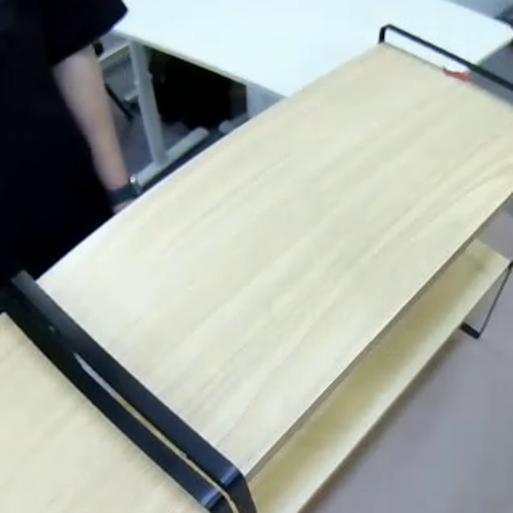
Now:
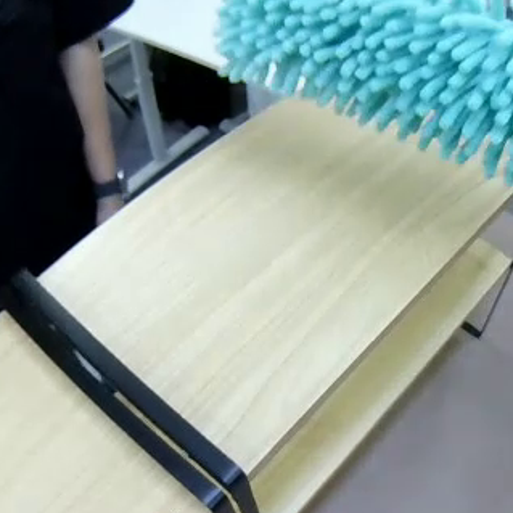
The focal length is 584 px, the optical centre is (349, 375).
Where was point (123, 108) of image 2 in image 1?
[123, 110]
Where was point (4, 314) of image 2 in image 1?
[3, 316]
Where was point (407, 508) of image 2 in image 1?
[406, 509]
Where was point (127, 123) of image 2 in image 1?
[128, 125]
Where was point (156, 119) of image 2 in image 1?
[156, 121]
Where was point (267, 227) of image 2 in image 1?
[266, 228]
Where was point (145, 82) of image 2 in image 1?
[144, 84]
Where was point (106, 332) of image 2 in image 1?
[106, 333]
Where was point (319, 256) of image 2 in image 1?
[317, 257]
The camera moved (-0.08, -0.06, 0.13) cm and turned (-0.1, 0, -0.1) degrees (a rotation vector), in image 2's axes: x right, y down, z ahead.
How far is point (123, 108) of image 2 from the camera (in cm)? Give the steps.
Match in image 1: (123, 110)
Lens distortion: too large to triangulate
Estimated depth ~ 213.0 cm
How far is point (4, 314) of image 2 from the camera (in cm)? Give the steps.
Match in image 1: (3, 316)
Lens distortion: too large to triangulate
Estimated depth ~ 33.2 cm
